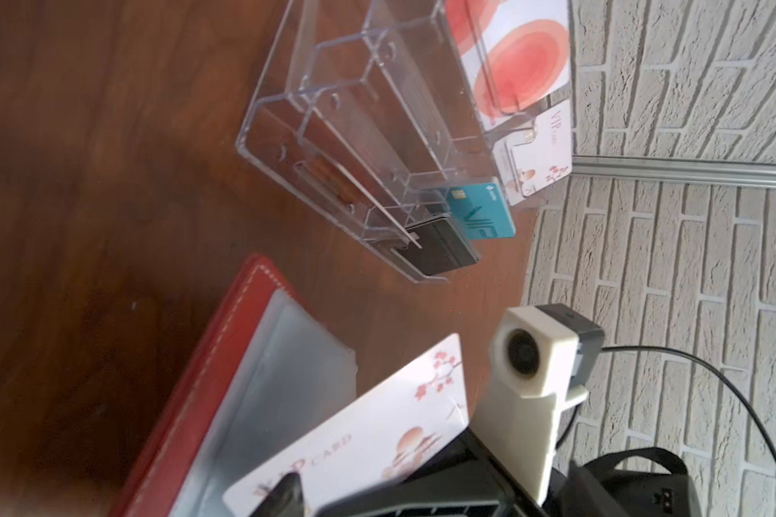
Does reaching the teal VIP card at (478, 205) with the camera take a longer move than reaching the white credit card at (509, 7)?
Yes
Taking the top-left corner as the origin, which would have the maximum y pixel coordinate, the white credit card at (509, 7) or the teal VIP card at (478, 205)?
The teal VIP card
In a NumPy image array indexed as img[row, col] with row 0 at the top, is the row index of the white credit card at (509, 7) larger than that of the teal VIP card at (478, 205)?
No
